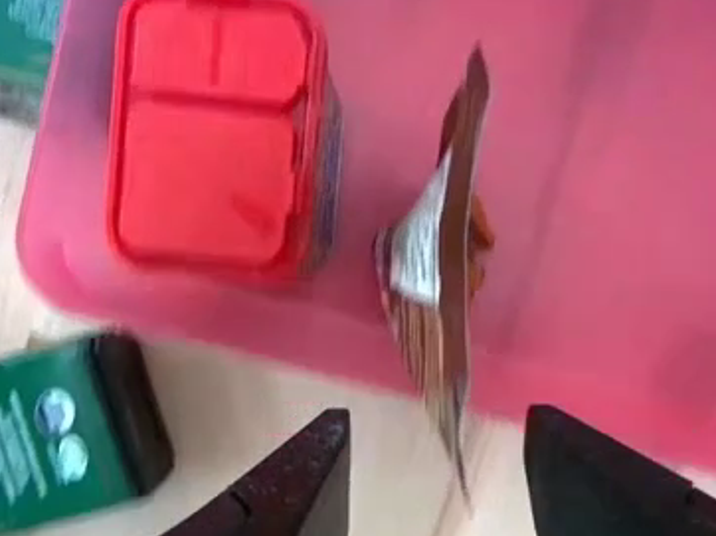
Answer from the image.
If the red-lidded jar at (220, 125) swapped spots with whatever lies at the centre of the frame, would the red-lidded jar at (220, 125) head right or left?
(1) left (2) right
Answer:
2
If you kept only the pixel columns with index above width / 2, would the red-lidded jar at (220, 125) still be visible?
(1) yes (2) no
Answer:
2
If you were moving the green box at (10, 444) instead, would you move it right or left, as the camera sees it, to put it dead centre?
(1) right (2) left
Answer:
1
